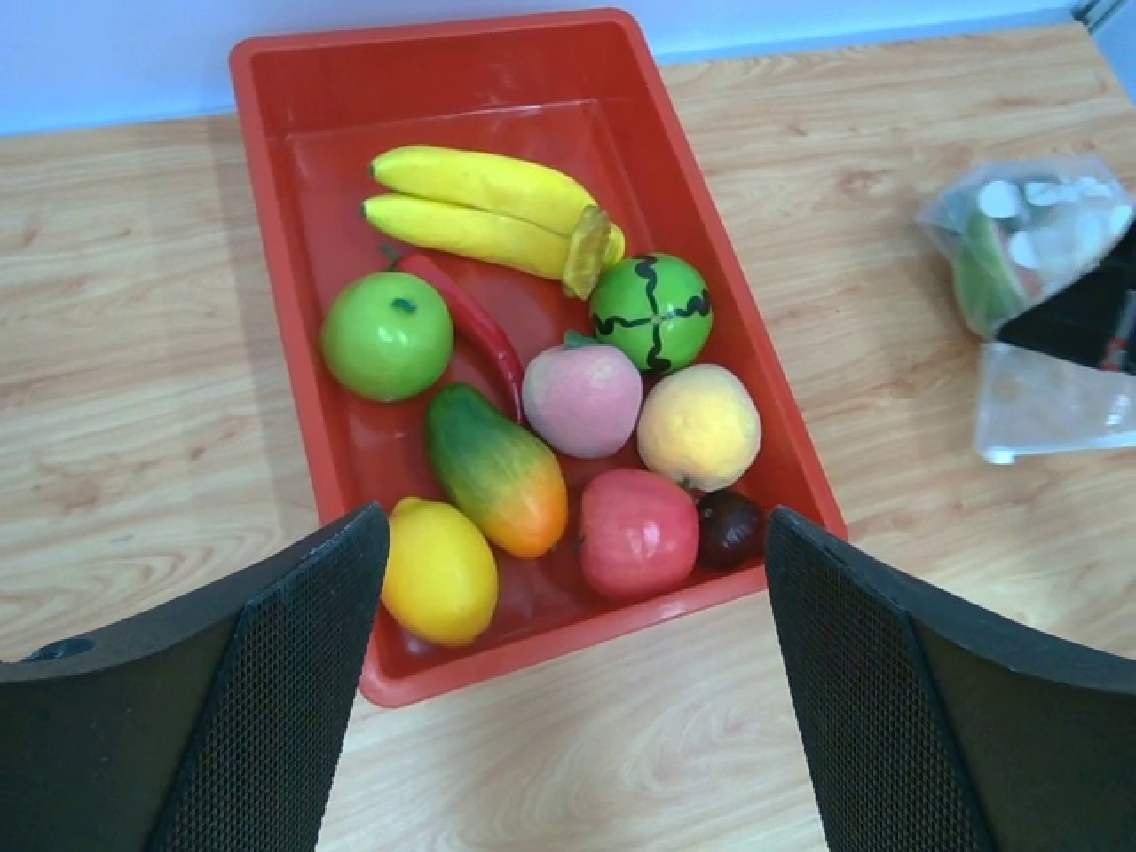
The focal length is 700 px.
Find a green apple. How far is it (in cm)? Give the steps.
Location: (387, 327)
Edge pixels: (322, 337), (453, 337)
Apparent size = 453 - 322 = 131 px
Real size ≈ 7.8 cm
Depth = focal length × real size / apparent size = 700 × 7.8 / 131 = 41.7 cm
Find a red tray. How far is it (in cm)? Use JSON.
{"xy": [561, 89], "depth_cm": 56.3}
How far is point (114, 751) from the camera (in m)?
0.063
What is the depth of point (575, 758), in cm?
42.2
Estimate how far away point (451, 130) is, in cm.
55.0
